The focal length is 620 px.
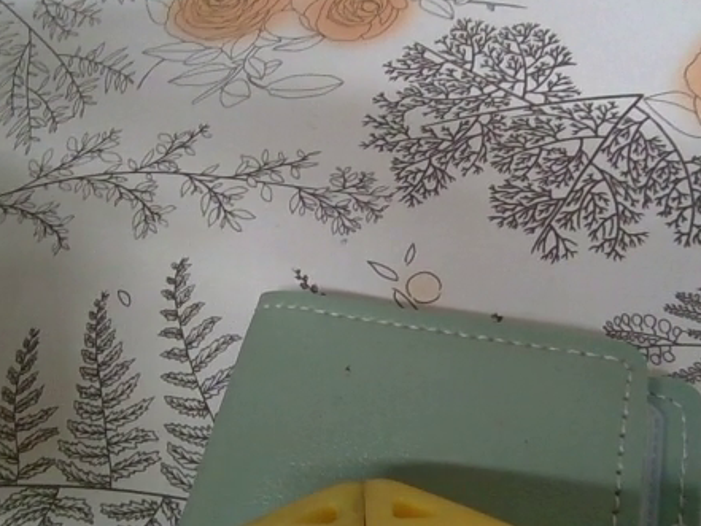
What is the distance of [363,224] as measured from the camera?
125 millimetres

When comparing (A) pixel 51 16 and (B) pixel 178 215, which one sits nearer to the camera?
(B) pixel 178 215

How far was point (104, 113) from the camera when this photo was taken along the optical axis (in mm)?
154

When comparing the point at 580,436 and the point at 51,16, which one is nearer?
the point at 580,436

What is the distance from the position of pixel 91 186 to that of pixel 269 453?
7.9 cm

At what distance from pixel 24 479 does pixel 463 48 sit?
0.127 metres

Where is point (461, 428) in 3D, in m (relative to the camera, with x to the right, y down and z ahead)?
(0.018, 0.026, 0.097)

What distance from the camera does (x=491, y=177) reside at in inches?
4.91

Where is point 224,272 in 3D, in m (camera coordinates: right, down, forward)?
(-0.025, 0.002, 0.126)

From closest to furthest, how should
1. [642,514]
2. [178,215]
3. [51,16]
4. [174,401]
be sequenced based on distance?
[642,514] < [174,401] < [178,215] < [51,16]

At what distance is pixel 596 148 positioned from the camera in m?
0.123

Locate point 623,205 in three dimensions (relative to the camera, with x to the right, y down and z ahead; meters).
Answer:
(0.051, -0.011, 0.116)

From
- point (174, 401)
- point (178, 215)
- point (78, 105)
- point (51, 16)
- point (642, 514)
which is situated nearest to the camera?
point (642, 514)

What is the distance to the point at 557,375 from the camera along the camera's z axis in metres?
0.095

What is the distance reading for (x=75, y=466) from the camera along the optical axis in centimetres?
11.2

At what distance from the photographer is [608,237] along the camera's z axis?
0.373ft

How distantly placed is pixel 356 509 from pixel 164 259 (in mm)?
72

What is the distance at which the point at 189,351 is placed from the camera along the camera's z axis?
118 mm

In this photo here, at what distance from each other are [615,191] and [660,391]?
0.040 metres

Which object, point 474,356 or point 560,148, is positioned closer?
point 474,356

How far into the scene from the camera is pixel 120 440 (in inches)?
4.43

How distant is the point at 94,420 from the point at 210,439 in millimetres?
25
